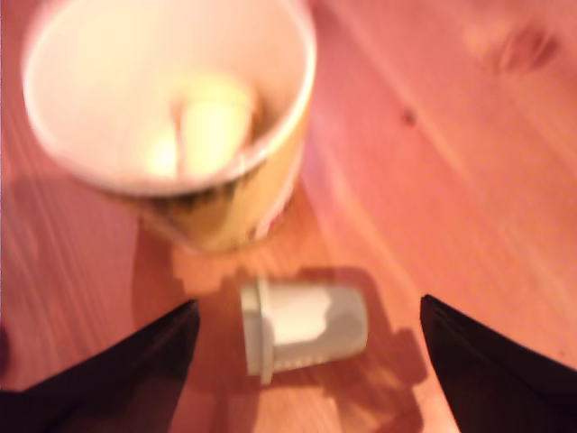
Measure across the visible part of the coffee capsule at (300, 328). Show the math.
Physical size ~ 4.5 cm
Opposite edges: (244, 334), (367, 322)
Size in pixels = sqrt((367 - 244)**2 + (334 - 322)**2) = 124 px
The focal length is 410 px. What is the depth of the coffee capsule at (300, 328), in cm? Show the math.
Distance = focal length * physical size / size in pixels = 410 * 4.5 / 124 = 14.9 cm
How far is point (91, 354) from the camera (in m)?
0.166
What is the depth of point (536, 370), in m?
0.081
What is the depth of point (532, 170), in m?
0.188
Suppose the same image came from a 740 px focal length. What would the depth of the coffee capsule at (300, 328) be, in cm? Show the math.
Distance = focal length * physical size / size in pixels = 740 * 4.5 / 124 = 26.9 cm
